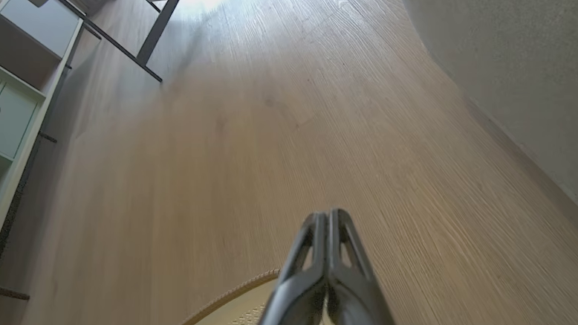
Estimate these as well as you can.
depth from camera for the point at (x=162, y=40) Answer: approximately 169 centimeters
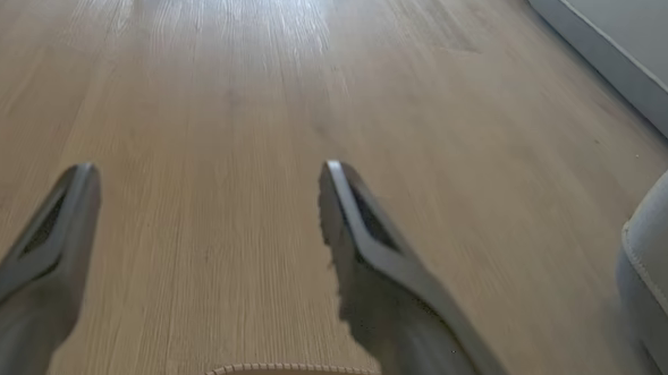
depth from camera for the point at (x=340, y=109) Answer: approximately 107 centimeters
